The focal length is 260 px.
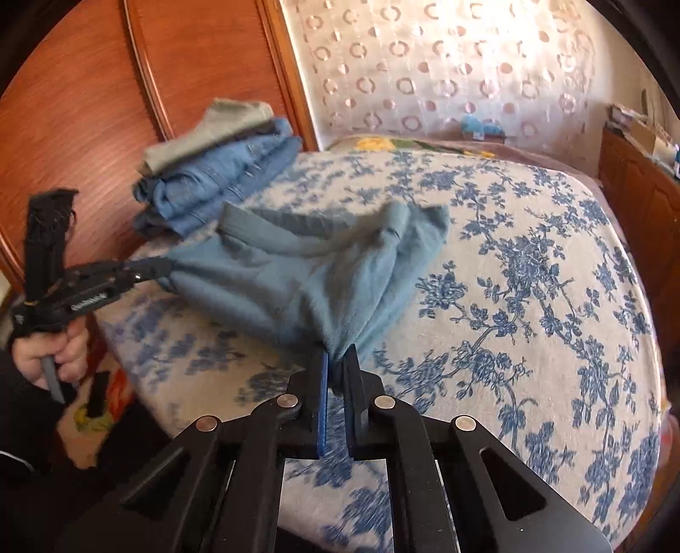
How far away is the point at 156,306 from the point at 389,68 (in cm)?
214.3

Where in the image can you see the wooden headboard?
[127,85]

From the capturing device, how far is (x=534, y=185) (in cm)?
25.9

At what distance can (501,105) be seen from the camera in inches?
49.76

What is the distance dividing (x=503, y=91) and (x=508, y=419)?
82.26 inches

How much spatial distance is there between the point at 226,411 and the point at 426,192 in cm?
29.8

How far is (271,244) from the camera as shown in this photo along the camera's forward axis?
228mm

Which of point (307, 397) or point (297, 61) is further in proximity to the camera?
point (297, 61)

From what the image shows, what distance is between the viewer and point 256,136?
37.1 cm

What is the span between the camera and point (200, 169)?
1.030ft

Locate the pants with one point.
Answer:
(306, 272)

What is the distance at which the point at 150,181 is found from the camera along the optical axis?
0.980 ft

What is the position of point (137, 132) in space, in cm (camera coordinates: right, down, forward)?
(-66.8, -51.4, 59.9)

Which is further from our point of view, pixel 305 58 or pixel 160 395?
pixel 305 58

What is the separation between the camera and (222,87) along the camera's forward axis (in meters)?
0.79

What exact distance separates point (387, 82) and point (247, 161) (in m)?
1.90

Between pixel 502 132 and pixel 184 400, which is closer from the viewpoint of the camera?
pixel 184 400

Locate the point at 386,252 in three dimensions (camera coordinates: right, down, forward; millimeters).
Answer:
(33, -18, 160)

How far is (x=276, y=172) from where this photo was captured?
40.6cm
